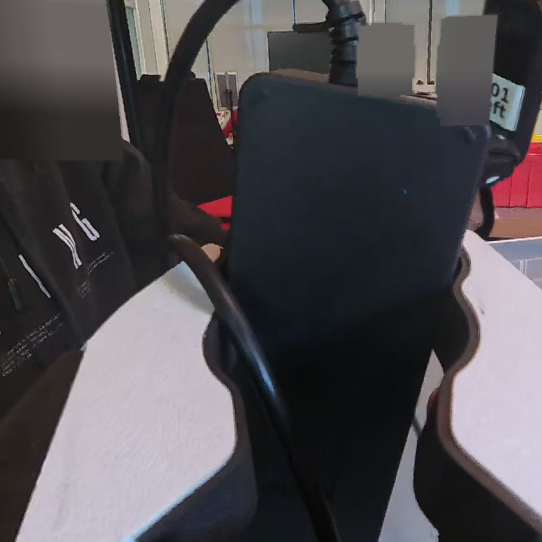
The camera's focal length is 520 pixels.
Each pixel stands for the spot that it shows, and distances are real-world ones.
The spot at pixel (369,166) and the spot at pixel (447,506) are 6cm apart.
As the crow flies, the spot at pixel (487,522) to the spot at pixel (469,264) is 6cm.
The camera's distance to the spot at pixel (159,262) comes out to 50cm.
